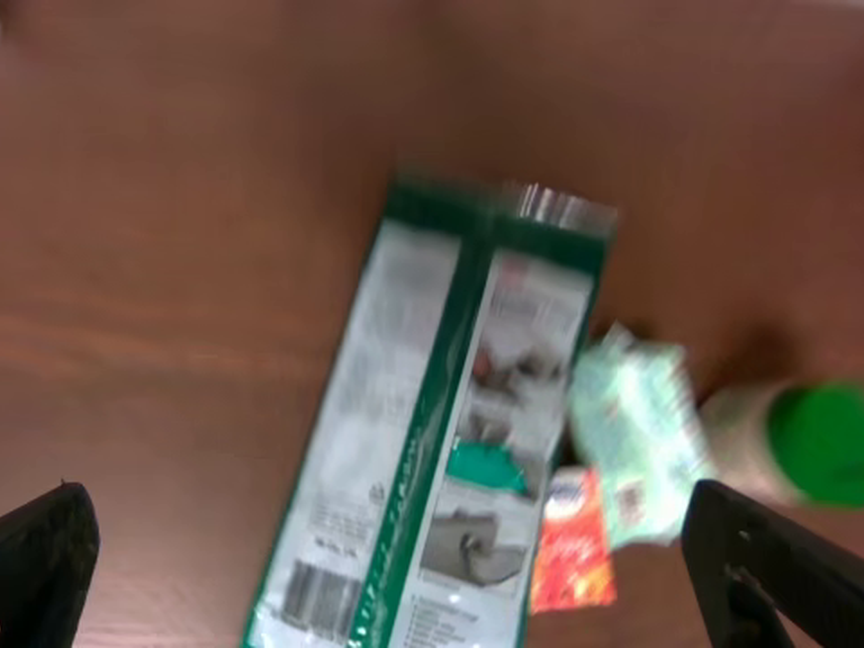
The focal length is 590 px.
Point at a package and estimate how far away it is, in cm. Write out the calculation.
Pixel: (409, 533)
Endpoints: (323, 402), (554, 453)
Size in the image = sqrt((554 - 323)^2 + (453 - 402)^2) = 237 px
Actual size: about 13.0 cm
Depth = focal length * actual size / size in the image = 590 * 13.0 / 237 = 32.4 cm
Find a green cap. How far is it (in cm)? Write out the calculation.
Pixel: (832, 422)
Endpoints: (835, 384), (835, 503)
Size in the image = 503 - 384 = 119 px
Actual size: about 6.2 cm
Depth = focal length * actual size / size in the image = 590 * 6.2 / 119 = 30.7 cm
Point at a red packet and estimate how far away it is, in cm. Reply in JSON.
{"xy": [573, 582], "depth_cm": 32.9}
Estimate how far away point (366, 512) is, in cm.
31.0
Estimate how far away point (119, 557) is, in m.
0.321
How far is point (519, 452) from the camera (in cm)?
31.4
